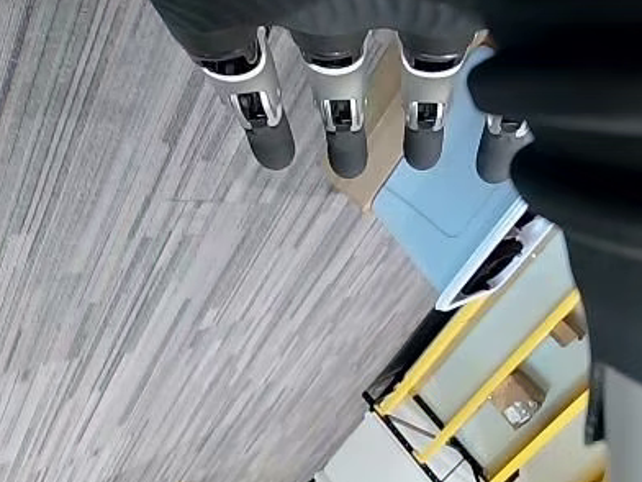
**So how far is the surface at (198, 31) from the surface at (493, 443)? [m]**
approx. 2.519m

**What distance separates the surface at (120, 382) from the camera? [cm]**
approx. 116.7cm

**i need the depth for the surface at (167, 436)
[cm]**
approx. 147.0cm

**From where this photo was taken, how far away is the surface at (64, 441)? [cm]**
approx. 118.5cm

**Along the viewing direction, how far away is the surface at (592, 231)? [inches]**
approx. 2.3in

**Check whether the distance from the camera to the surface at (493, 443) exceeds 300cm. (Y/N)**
N

